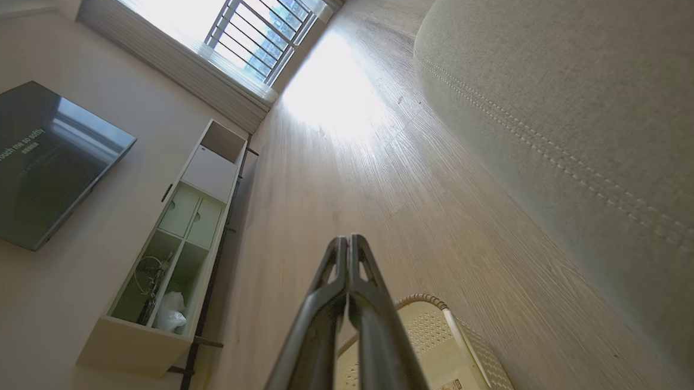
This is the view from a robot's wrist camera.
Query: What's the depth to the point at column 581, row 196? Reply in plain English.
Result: Around 17 cm.
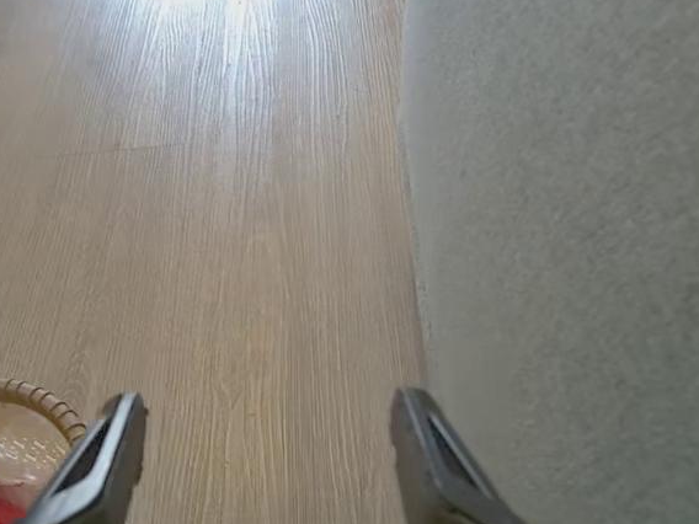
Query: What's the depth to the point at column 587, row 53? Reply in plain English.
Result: Around 19 cm.
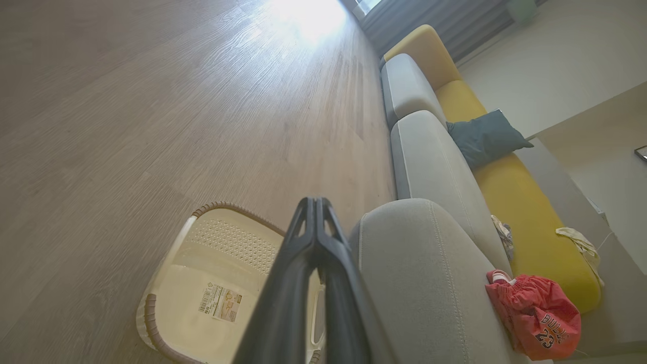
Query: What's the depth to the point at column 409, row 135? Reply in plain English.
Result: Around 159 cm.
